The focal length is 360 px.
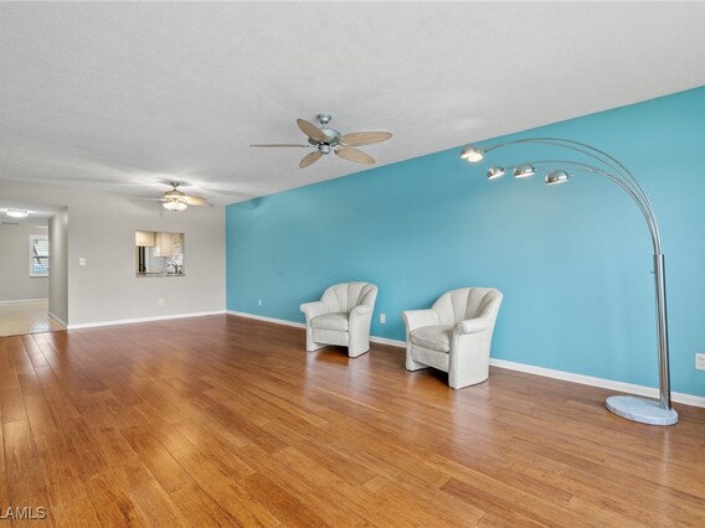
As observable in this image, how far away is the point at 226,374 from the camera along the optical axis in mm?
3762

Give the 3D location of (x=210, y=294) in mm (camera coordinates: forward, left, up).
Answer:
(8237, 3264, -700)

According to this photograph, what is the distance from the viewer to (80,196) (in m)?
6.49

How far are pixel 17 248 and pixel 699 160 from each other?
14.6 metres

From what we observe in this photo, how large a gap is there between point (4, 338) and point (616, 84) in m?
8.42

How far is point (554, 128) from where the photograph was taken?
3546mm

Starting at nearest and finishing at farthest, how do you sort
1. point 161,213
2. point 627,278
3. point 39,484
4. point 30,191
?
point 39,484 < point 627,278 < point 30,191 < point 161,213

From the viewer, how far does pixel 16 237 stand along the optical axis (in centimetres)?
1040

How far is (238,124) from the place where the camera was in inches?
140

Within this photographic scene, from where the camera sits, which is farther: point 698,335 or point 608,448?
point 698,335

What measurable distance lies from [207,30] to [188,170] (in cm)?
345

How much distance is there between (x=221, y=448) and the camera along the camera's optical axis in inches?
89.2

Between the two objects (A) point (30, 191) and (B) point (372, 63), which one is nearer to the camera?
(B) point (372, 63)

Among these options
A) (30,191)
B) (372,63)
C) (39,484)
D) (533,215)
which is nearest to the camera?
(39,484)

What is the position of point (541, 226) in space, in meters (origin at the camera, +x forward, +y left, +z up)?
(3.63, -1.95, 0.39)

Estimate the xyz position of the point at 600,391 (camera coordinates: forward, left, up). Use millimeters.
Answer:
(3153, -2221, -1140)

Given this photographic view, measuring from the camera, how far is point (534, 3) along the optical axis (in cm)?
192

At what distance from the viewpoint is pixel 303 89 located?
9.29 feet

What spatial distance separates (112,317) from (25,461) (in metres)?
5.46

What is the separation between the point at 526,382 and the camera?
343cm

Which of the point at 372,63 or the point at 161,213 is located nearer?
the point at 372,63

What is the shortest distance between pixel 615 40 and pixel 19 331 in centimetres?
882

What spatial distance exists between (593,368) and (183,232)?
25.2ft
